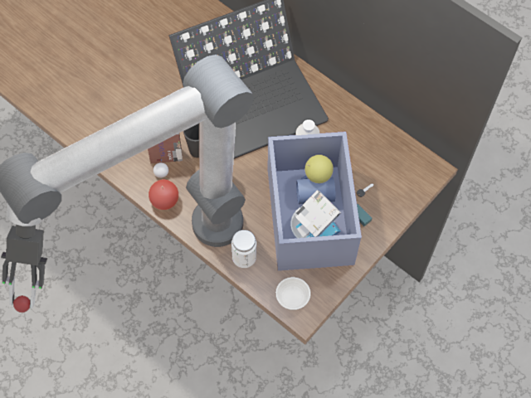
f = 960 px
Depth estimate for point x=391, y=81, please.
1. 162 centimetres 2. 260 centimetres
Answer: 2
How far away does the ball seen at x=160, y=170 sit from the point where this was shot?
1. 256 centimetres 2. 561 centimetres
Answer: 1
i need the depth for the jar seen at x=244, y=249
1. 121 centimetres 2. 238 centimetres
Answer: 2
Point x=1, y=300 vs the mug seen at x=311, y=187, which is nearer the lens?
1. point x=1, y=300 2. the mug seen at x=311, y=187
Answer: 2
Which of these is closer to the viewer: point x=272, y=65 or point x=229, y=207?
1. point x=229, y=207 2. point x=272, y=65
Answer: 1
Looking at this photo, what's the depth of point x=280, y=143?
1. 431 centimetres 2. 247 centimetres
Answer: 2
between point x=298, y=159 and point x=93, y=317 which is further from camera
1. point x=298, y=159 2. point x=93, y=317
Answer: 2
